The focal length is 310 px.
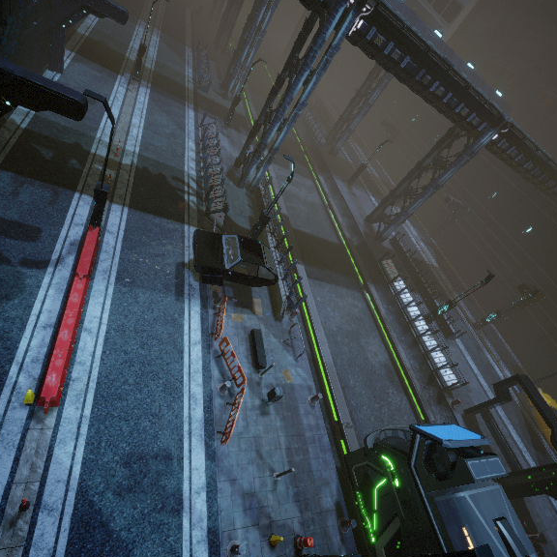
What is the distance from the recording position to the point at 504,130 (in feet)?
73.3

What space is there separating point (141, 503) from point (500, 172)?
40.9m

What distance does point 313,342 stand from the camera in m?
17.2

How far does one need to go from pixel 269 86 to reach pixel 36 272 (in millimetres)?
47613

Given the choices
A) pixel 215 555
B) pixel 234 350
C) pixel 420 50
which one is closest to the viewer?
pixel 215 555

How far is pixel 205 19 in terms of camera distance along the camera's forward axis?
4849 cm

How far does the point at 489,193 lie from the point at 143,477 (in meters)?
39.7

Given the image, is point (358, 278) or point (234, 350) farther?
point (358, 278)

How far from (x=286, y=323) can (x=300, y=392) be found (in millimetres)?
3536

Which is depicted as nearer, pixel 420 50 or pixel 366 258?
pixel 420 50

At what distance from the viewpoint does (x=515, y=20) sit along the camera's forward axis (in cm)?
5167

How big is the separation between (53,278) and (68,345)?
328cm

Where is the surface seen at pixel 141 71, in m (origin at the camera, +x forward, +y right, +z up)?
(25.19, -11.20, 16.91)

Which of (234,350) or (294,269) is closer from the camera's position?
(234,350)

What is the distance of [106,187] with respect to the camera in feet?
37.7

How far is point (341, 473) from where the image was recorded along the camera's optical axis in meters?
13.2

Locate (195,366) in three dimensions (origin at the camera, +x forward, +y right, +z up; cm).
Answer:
(1163, -317, -335)

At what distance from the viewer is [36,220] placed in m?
11.8

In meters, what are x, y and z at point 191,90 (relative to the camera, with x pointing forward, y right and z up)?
(28.20, -7.91, 17.08)

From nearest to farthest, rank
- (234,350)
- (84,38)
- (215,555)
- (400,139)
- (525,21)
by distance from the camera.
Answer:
(215,555) → (234,350) → (84,38) → (400,139) → (525,21)

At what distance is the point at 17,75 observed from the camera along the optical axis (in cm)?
901

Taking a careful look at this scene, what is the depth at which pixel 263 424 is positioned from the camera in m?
11.6

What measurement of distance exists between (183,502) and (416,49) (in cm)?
2277
